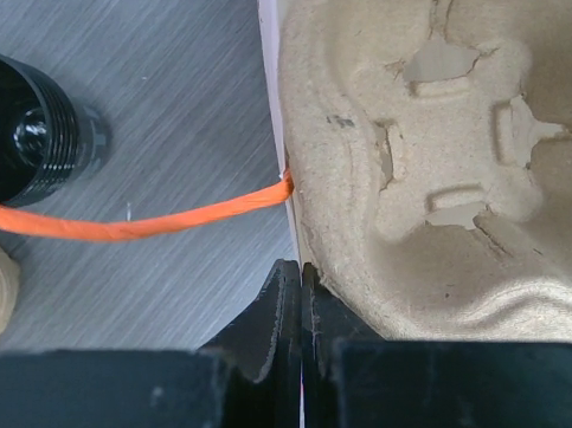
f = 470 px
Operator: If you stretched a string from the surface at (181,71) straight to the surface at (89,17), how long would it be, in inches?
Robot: 3.2 in
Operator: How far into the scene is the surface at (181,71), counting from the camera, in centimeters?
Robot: 37.6 cm
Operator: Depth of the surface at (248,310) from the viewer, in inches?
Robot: 3.9 in
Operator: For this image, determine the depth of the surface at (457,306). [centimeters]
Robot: 11.4 cm
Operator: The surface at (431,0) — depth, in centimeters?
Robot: 12.5 cm
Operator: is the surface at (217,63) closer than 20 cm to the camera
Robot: No
